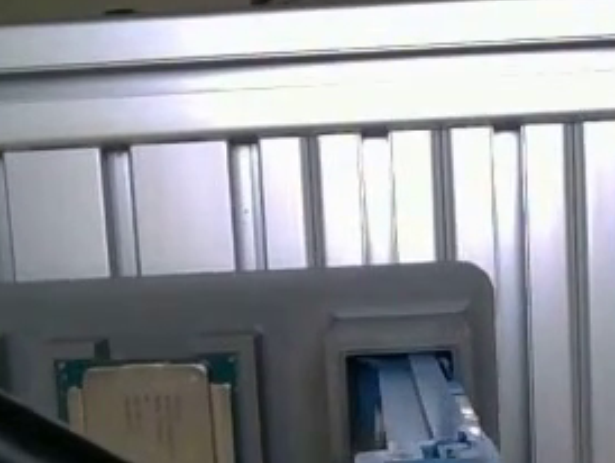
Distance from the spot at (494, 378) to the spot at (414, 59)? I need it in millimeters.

It comes to 99 millimeters.

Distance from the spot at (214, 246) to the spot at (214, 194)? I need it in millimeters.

It comes to 16 millimeters.

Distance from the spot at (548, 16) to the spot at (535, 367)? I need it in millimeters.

It comes to 106 millimeters.

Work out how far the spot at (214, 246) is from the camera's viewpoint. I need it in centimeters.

Around 27.4 centimeters.

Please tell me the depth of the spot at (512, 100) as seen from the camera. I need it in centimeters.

Maybe 26.5 centimeters.

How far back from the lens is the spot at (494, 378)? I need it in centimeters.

26.1 centimeters, roughly.

